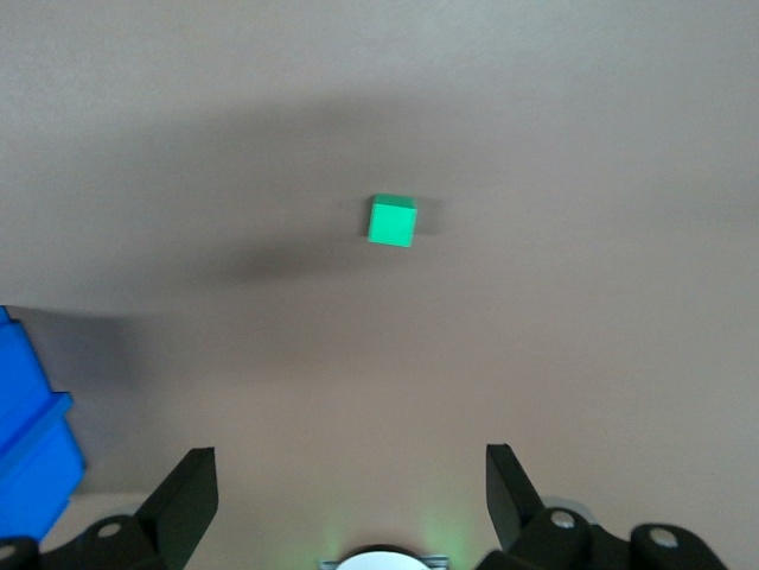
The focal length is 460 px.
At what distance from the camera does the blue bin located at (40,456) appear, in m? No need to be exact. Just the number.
0.50

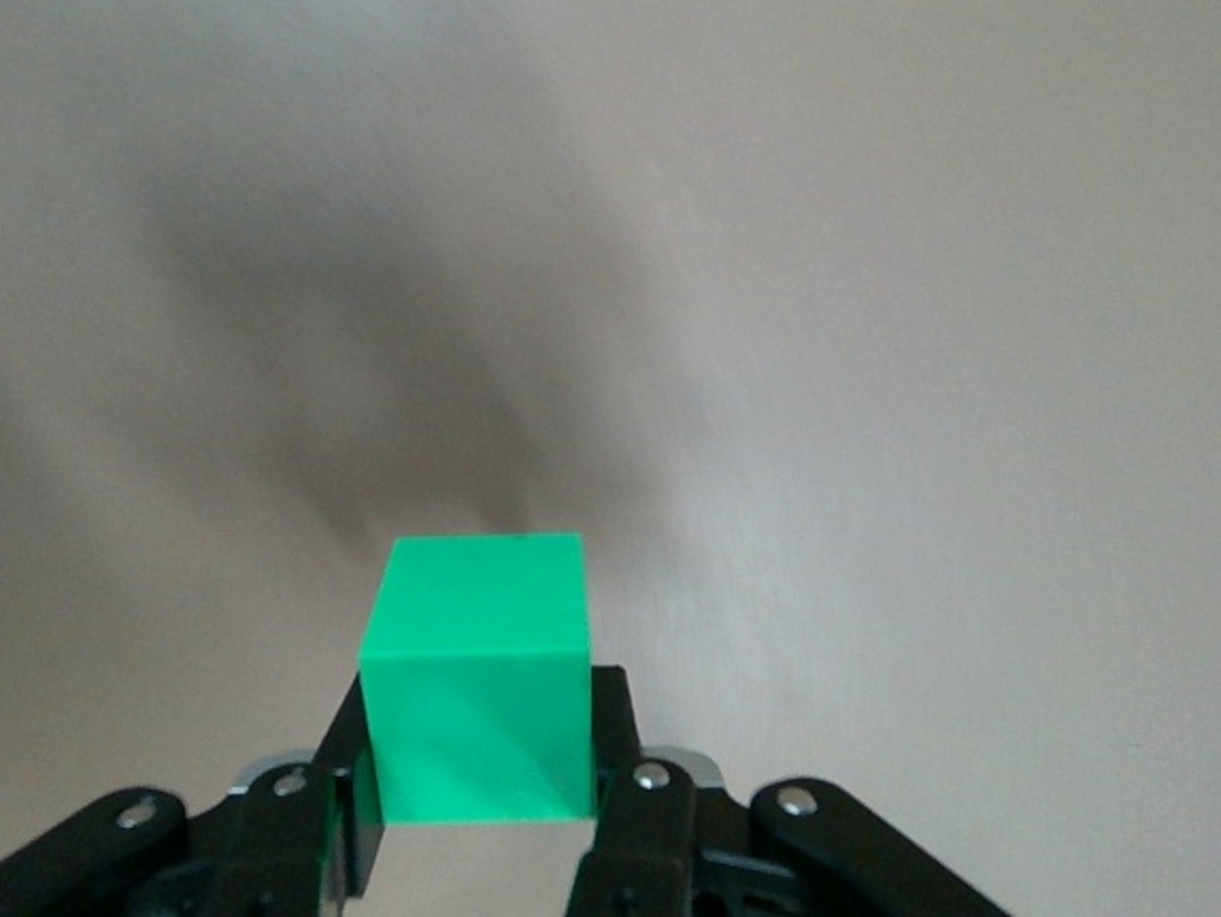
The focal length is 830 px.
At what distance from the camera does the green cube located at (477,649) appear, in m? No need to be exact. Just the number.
0.12

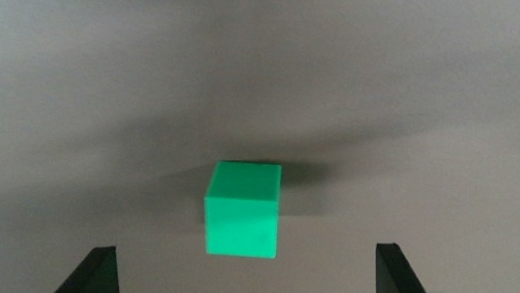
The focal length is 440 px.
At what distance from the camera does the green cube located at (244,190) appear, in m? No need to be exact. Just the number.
0.22

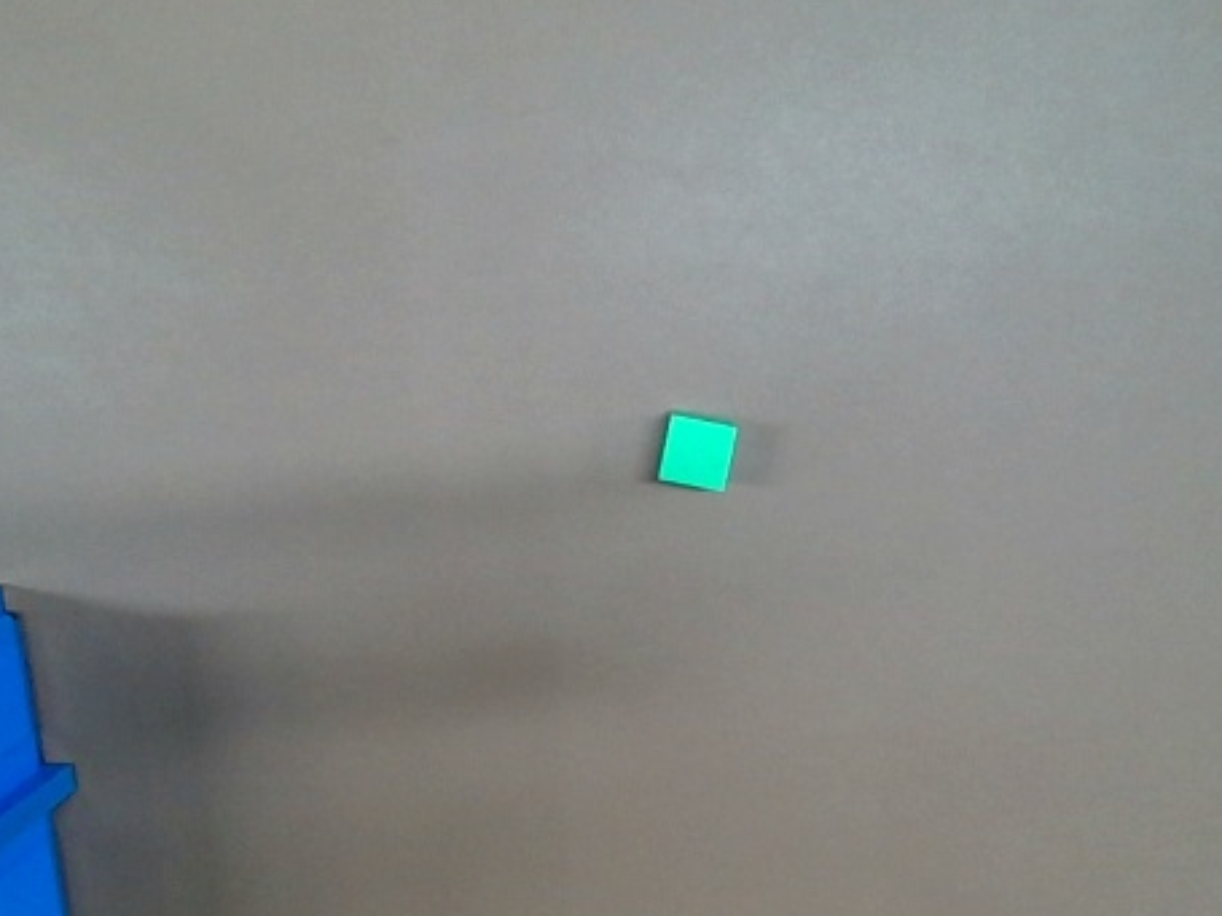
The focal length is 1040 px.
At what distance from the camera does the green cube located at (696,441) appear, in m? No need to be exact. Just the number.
0.55

